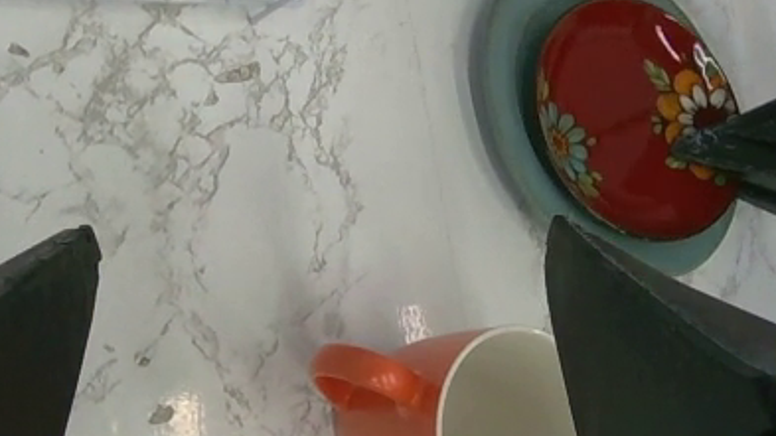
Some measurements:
Laterally, the red plate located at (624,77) lies away from the gripper tips by 0.19 m right.
Judging by eye, the red plate is 0.50 m from the camera.
